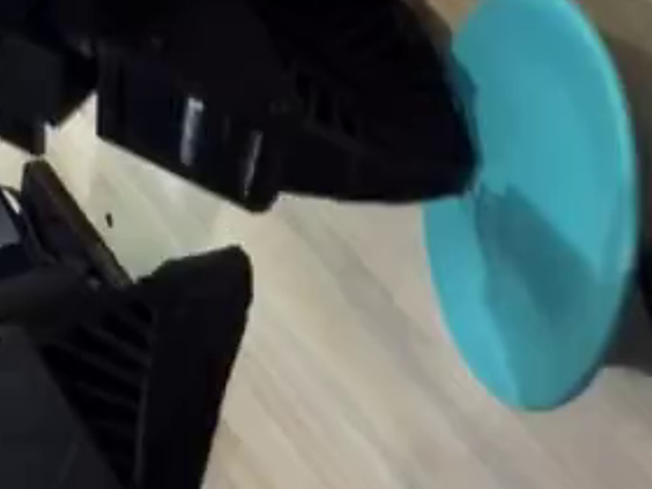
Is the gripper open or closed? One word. Open
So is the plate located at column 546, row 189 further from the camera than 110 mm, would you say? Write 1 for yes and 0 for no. 1
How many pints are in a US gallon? 8 pints
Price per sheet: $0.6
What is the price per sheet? The price is $0.6 per sheet.
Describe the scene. A black robotic gripper reaches in from the left over a pale, wood-grained surface. A plain turquoise plate or disc is on the right, with a shadow falling across it.
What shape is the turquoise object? It is round and flat, looking like an oval from this angle.
